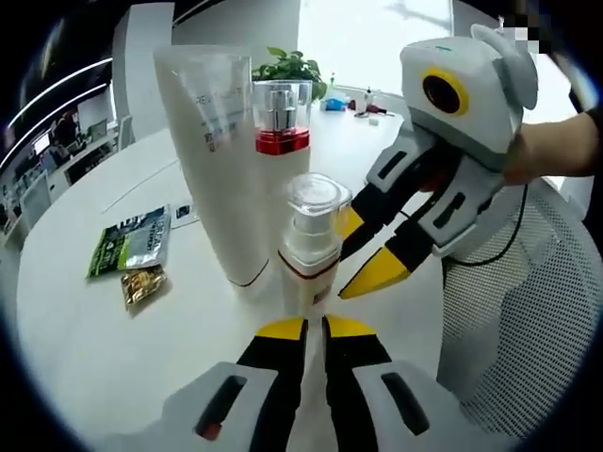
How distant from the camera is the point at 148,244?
19.9cm

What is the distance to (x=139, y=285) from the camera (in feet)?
0.510

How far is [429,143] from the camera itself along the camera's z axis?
0.107m

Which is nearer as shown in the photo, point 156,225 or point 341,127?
point 156,225

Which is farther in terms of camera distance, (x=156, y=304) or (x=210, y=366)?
(x=156, y=304)

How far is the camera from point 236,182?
0.099m

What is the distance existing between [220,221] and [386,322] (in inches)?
6.35

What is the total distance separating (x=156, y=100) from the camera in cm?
121.4

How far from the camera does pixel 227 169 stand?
90mm

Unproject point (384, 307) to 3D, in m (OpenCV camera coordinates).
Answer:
(0.076, 0.079, 0.169)

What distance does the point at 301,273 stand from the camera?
8.5 centimetres

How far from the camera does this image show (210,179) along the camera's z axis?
0.084m

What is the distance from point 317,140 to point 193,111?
1.644 ft

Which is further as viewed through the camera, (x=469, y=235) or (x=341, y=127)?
(x=341, y=127)

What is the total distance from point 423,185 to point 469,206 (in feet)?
0.164

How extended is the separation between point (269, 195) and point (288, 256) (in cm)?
6.6

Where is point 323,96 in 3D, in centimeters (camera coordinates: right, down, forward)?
(9.9, -70.0, 91.6)
